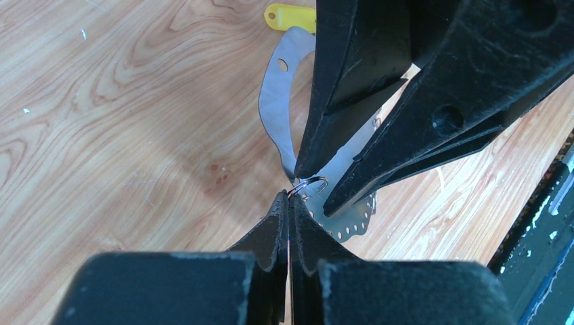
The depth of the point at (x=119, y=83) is 209 mm.
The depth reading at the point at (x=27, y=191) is 193 mm.
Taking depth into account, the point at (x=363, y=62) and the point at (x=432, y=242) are 247 mm apart.
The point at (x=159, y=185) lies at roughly 217 mm from the camera.
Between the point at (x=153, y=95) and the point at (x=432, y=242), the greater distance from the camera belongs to the point at (x=432, y=242).
